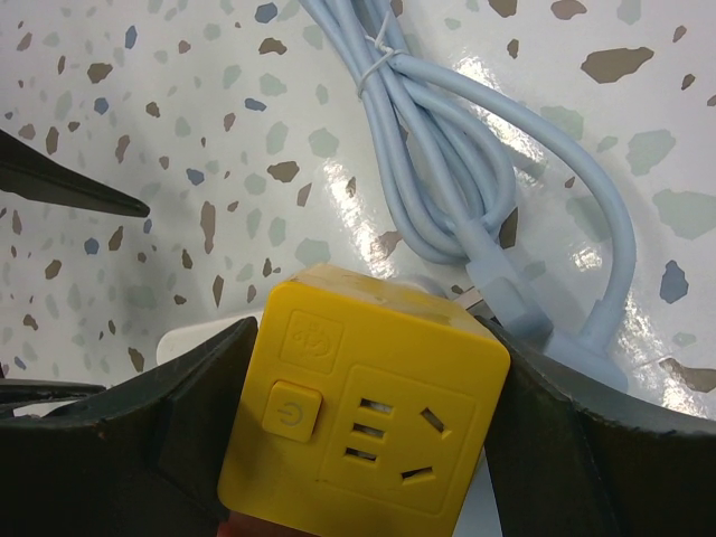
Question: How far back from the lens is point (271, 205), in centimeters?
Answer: 24.5 centimeters, roughly.

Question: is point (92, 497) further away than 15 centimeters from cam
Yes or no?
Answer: no

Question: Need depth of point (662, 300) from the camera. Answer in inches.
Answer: Depth: 6.6 inches.

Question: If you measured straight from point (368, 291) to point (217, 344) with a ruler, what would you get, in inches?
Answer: About 1.7 inches.

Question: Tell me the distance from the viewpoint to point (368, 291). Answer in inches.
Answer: Around 4.6 inches.

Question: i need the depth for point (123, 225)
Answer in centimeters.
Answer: The depth is 29.3 centimeters.

